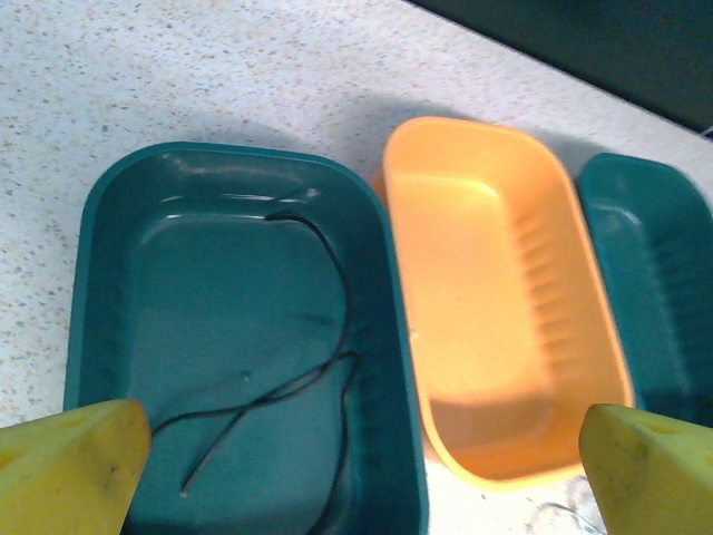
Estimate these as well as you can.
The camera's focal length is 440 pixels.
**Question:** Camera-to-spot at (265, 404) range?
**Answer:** approx. 26cm

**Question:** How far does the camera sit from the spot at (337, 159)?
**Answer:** approx. 35cm

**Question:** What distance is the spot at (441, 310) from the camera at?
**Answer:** approx. 33cm

